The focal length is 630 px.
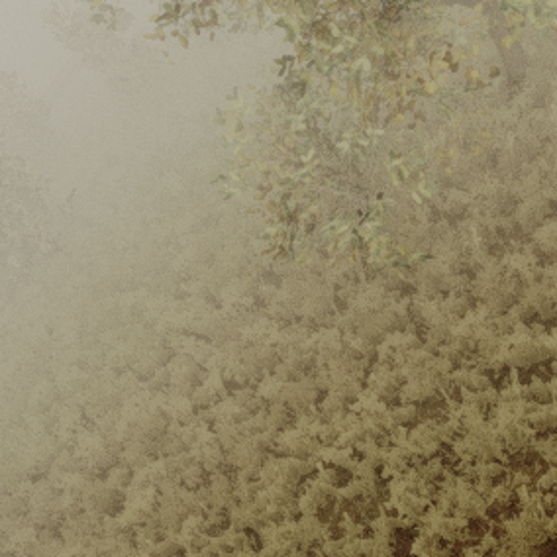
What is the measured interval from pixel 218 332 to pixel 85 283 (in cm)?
568

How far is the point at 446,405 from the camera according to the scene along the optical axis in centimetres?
748

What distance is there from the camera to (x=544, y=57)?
1079 cm

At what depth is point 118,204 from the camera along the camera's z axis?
16.7 metres

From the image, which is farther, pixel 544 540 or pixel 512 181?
pixel 512 181

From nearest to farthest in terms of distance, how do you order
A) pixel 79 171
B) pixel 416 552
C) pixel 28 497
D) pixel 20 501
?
1. pixel 416 552
2. pixel 20 501
3. pixel 28 497
4. pixel 79 171

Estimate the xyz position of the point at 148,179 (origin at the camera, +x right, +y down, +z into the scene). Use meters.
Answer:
(-3.46, -2.52, 17.02)

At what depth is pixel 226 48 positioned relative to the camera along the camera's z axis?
21.9m

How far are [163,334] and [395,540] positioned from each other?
6.39 meters

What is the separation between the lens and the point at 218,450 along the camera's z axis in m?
8.83

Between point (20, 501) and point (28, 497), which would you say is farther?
point (28, 497)

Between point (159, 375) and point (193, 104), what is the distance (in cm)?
1130

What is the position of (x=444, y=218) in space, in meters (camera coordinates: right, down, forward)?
(2.54, -0.86, 9.80)

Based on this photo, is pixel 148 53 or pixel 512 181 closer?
pixel 512 181

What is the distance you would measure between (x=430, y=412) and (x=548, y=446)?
1662 mm

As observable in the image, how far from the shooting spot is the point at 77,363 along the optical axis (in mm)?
13007

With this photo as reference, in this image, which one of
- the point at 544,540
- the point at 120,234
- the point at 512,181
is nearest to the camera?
the point at 544,540

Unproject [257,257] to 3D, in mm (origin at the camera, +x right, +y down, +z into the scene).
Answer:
(-380, -318, 11611)

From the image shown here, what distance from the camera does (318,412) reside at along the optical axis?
8.32m

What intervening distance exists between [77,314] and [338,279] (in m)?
6.95

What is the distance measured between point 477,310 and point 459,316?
92cm

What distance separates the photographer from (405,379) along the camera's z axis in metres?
8.09

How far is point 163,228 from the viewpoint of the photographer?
14.4m
